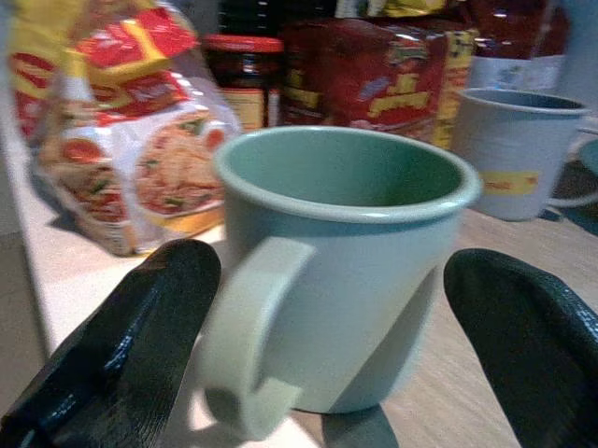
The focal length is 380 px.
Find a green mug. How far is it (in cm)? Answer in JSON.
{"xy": [341, 214], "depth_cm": 9.3}
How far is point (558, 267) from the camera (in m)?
0.229
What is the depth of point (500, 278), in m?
0.078
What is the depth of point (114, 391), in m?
0.058
